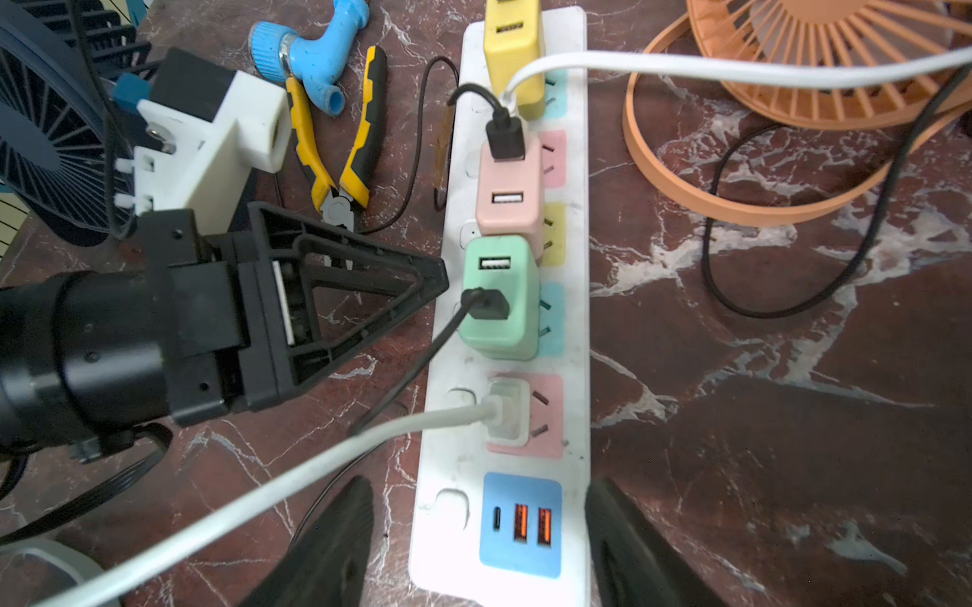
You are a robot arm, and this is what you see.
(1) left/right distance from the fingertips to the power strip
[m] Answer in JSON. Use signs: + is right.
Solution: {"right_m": 0.009}
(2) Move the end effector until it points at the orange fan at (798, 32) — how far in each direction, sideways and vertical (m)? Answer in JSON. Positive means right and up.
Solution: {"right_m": 0.153, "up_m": 0.122}
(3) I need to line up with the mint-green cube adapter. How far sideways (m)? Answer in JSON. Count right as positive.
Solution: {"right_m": 0.009}
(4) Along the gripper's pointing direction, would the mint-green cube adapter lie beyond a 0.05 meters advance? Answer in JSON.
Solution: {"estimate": true}
